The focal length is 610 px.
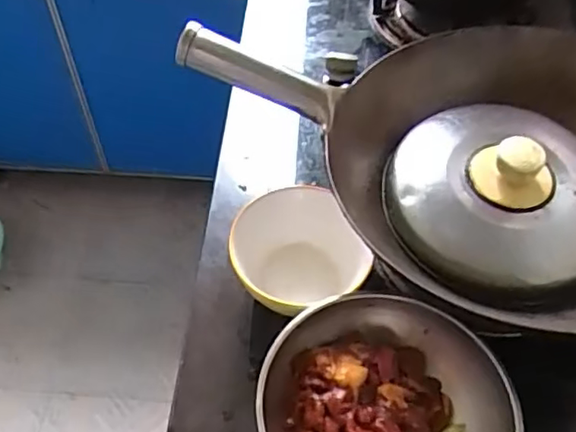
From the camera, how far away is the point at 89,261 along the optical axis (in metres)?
1.608

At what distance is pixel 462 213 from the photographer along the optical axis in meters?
0.563

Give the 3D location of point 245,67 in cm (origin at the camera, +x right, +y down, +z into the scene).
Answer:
(-4.0, -13.8, 56.9)

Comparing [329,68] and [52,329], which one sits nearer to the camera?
[329,68]

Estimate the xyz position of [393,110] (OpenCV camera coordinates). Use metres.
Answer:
(0.107, -0.107, 0.624)

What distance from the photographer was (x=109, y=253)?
63.82 inches

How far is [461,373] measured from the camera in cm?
52.7

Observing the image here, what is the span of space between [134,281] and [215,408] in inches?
42.70

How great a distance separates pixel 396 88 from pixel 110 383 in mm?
1083

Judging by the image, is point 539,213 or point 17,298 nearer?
point 539,213

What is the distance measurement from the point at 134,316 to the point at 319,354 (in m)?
1.093

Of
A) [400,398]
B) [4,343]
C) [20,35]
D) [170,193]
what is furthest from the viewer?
[170,193]

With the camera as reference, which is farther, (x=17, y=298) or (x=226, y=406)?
(x=17, y=298)

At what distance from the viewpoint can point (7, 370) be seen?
142.8 cm

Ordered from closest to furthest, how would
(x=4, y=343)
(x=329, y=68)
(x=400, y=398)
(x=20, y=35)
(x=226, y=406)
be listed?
1. (x=400, y=398)
2. (x=226, y=406)
3. (x=329, y=68)
4. (x=20, y=35)
5. (x=4, y=343)

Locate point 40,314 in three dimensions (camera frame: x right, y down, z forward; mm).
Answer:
(-626, 250, 1513)

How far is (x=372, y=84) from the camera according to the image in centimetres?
60.9

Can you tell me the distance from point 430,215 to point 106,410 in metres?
1.070

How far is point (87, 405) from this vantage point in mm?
1378

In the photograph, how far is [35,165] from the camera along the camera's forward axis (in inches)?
61.97

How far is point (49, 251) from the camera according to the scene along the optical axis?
1.612 metres

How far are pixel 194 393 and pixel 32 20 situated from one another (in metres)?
0.978

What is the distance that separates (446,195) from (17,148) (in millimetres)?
1292
